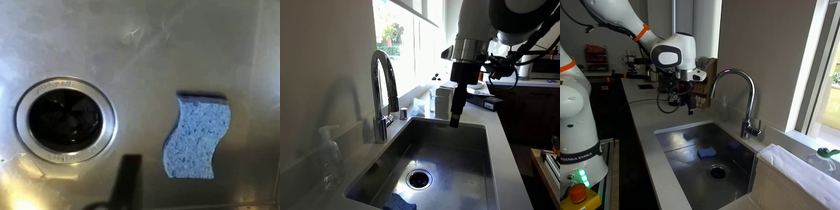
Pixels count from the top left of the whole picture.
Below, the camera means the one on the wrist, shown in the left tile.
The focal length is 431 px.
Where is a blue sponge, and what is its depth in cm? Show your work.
Location: (197, 139)
Endpoints: (185, 178), (207, 93)
Span in the image = sqrt((207 - 185)**2 + (178 - 93)**2) = 88 px
Physical span ~ 11.6 cm
Depth = focal length * physical span / span in the image = 431 * 11.6 / 88 = 56.8 cm
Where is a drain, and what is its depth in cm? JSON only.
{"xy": [66, 118], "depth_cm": 52.0}
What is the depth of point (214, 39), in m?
0.495
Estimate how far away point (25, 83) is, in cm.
48.9
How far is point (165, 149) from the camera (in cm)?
54.7
